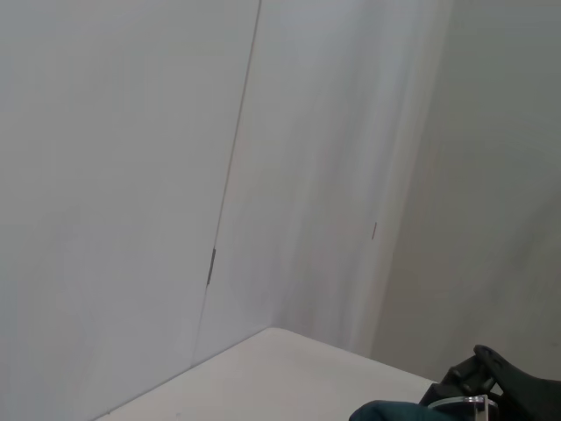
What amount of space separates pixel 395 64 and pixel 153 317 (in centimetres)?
78.9

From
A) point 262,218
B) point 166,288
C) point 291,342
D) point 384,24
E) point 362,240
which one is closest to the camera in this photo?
point 166,288

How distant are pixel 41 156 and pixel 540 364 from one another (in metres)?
1.515

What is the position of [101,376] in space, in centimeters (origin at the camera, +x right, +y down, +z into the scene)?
(-15.2, 14.4, 47.2)

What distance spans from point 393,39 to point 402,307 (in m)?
0.878

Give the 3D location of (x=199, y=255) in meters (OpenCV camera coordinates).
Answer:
(-0.081, 0.046, 0.572)

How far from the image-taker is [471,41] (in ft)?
4.968

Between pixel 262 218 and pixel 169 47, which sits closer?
pixel 169 47

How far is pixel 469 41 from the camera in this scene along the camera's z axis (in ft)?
4.974

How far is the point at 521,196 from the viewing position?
4.872 ft

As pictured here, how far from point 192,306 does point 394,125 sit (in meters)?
0.778

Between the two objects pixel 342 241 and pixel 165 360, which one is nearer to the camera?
pixel 165 360

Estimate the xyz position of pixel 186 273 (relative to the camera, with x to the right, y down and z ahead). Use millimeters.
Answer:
(-92, 63, 556)

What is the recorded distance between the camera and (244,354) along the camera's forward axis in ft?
2.322

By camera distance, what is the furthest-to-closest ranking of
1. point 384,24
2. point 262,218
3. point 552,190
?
1. point 552,190
2. point 384,24
3. point 262,218

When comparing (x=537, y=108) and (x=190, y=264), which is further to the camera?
(x=537, y=108)

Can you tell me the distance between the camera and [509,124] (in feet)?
4.878

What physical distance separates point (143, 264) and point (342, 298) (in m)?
0.751

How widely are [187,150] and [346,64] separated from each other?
1.367 feet

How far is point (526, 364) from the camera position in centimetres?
150.7

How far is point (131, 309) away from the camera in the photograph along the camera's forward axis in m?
0.487

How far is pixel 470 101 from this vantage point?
1523 millimetres

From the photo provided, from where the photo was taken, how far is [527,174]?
4.846 ft
